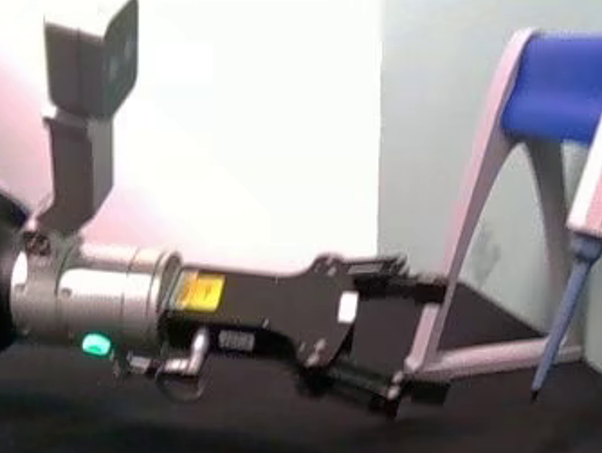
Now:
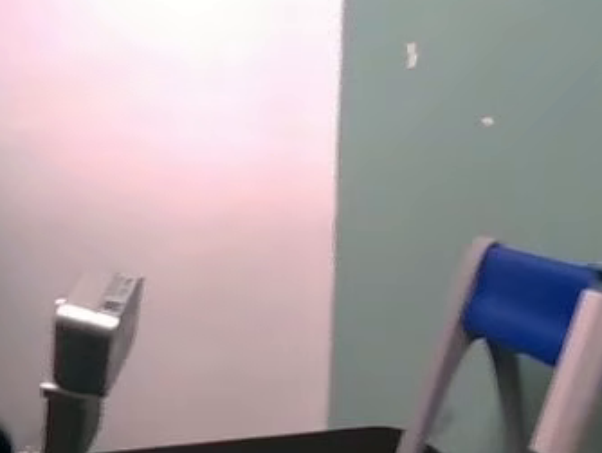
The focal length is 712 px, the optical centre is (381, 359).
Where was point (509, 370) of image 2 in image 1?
[553, 179]
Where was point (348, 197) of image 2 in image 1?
[390, 40]
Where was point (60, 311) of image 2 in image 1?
[49, 20]
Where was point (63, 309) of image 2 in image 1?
[52, 19]
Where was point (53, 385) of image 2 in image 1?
[52, 110]
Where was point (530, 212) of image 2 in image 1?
[578, 12]
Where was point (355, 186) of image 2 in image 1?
[397, 26]
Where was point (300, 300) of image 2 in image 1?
[342, 156]
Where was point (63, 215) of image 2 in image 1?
hidden
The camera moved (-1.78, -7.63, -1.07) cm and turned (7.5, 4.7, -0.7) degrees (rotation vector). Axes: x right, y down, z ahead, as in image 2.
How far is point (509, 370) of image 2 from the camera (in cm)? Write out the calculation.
Same point in image 1: (553, 179)
Lens distortion: small
With the camera's turn undone = (553, 179) rotated by (-7.5, -4.7, 0.7) degrees = (490, 279)
Shift in y = 279 - 370 = -91 px
Pixels from centre = 279 - 359 = -80 px
Depth = (focal length * move down - pixels from centre * move ahead) / shift = (712 * (-7.63) - (-80) * (-1.07)) / (-91) = (-5432.56 - 85.6) / (-91) = -5518.16 / (-91) = 60.6 cm
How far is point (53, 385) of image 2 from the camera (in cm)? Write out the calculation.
Same point in image 1: (52, 110)
Lens distortion: small
With the camera's turn undone = (52, 110) rotated by (-7.5, -4.7, 0.7) degrees = (-5, 198)
Shift in y = 198 - 385 = -187 px
Pixels from centre = 198 - 359 = -161 px
Depth = (focal length * move down - pixels from centre * move ahead) / shift = (712 * (-7.63) - (-161) * (-1.07)) / (-187) = (-5432.56 - 172.27) / (-187) = -5604.83 / (-187) = 30.0 cm
